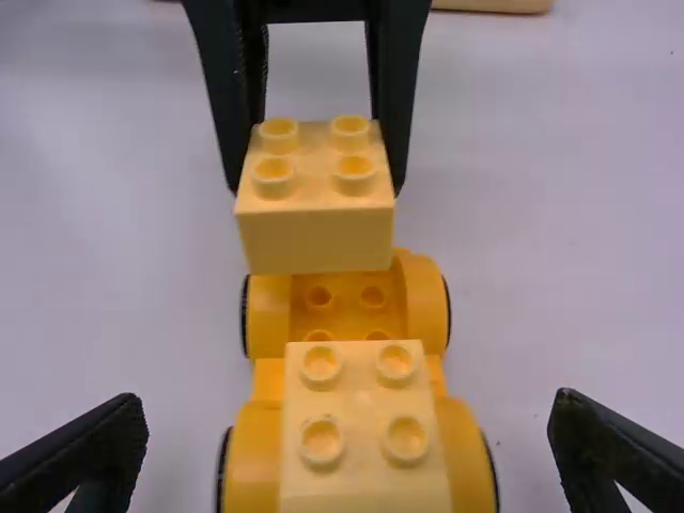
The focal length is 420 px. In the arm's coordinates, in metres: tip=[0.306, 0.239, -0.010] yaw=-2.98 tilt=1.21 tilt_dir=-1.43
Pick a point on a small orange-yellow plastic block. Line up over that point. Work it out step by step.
Small orange-yellow plastic block: pixel (314, 203)
Spot straight below the gripper: (346, 415)
Error right in the picture ≈ -0.008 m
Error up in the picture ≈ 0.026 m
Picture right, in the arm's axes = (cos(yaw), sin(yaw)) = (cos(-2.98), sin(-2.98)) = (-0.987, -0.161)
Picture up, in the arm's axes = (-sin(yaw), cos(yaw)) = (0.161, -0.987)
Move = error right × picture right + error up × picture up = -0.008 × (-0.987, -0.161) + 0.026 × (0.161, -0.987) = (0.012, -0.024) m
New position = tip + move = (0.306, 0.239) + (0.012, -0.024) = (0.318, 0.215) m
Length of the move = √(0.012² + (-0.024)²) = 0.027 m
Already lined up (within 0.02 m)? 0.027 ≥ 0.02, so no
